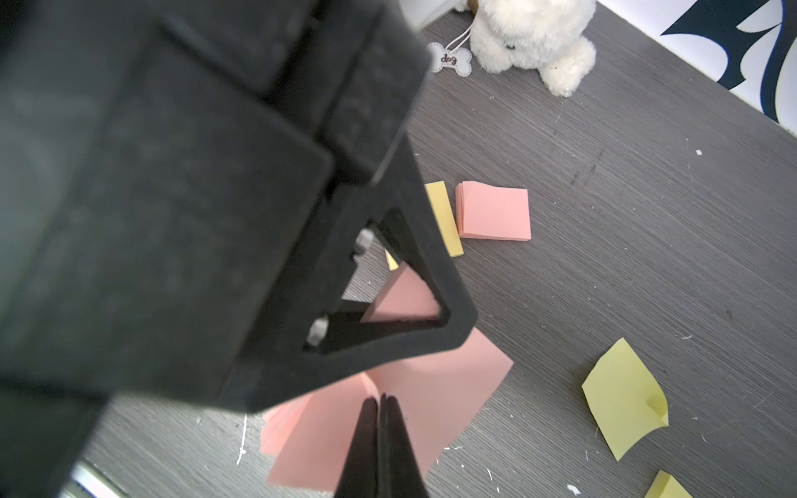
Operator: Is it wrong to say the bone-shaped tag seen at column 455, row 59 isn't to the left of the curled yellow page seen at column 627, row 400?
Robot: Yes.
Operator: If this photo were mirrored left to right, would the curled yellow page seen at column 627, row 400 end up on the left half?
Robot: Yes.
